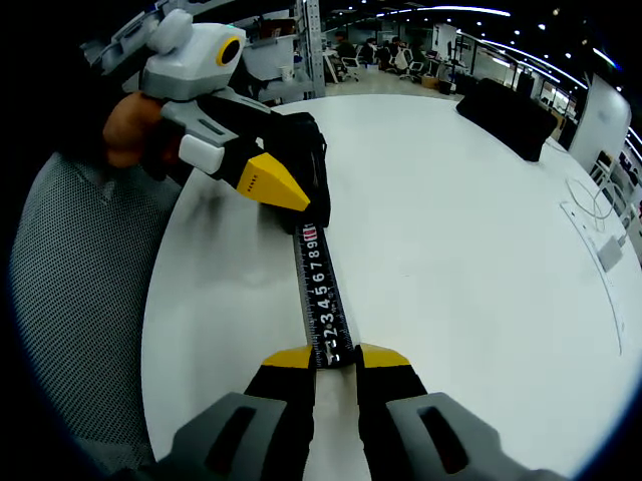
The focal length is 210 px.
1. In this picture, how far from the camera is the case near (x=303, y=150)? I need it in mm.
That's 139 mm.
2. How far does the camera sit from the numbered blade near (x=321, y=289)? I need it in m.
About 0.13 m from the camera.
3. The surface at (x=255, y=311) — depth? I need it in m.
0.14 m from the camera.
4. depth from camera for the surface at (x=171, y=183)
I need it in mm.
The camera is 243 mm from the surface at (x=171, y=183).
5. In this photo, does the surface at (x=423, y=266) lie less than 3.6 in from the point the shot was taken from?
Nope.
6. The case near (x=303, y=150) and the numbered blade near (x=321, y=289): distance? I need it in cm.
roughly 10 cm
